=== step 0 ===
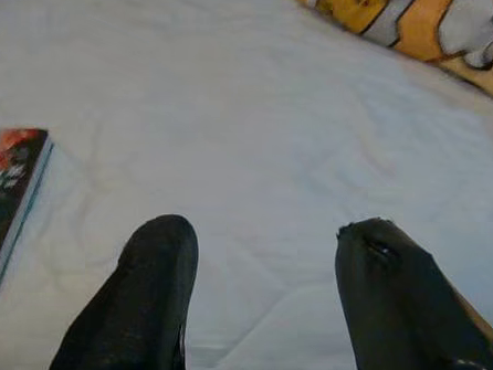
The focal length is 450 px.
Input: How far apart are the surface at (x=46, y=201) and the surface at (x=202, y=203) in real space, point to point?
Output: They're about 15.7 centimeters apart.
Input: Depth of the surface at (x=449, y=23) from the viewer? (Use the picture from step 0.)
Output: It's roughly 62.3 centimeters from the lens.
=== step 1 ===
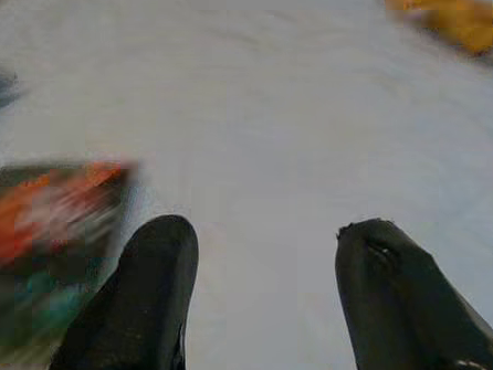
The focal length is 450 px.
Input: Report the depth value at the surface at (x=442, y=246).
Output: Somewhere near 39.0 centimeters.
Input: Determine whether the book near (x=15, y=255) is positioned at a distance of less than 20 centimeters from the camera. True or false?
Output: false
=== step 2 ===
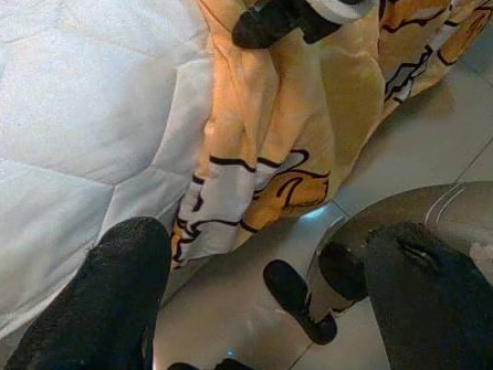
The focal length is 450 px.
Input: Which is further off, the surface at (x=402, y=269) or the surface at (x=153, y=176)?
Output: Looks like the surface at (x=153, y=176).
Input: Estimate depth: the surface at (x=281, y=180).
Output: Looks like 53.2 centimeters.
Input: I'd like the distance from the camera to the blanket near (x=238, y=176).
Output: 42.5 centimeters.
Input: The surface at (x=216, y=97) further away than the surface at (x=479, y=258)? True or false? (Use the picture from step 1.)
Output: true
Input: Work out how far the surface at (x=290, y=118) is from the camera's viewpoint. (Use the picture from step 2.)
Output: About 43.2 centimeters.
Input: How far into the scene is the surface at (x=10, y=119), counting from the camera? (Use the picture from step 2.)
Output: Estimated at 31.4 centimeters.
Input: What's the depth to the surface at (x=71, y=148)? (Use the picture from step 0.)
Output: Estimated at 50.7 centimeters.
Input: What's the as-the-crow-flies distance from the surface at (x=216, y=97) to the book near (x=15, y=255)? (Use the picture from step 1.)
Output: 31.1 centimeters
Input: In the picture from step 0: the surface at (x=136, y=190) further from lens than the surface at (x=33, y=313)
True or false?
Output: true
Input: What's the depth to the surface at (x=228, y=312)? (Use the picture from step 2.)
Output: It's about 86.8 centimeters away.
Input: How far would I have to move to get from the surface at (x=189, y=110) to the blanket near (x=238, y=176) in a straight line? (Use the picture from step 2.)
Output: Best guess: 8.3 centimeters.
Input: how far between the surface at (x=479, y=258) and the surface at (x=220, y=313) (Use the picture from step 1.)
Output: Close to 22.1 centimeters.
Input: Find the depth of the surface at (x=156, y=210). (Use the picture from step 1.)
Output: 42.8 centimeters or so.
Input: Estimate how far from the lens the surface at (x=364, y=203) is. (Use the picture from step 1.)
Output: About 43.1 centimeters from the camera.
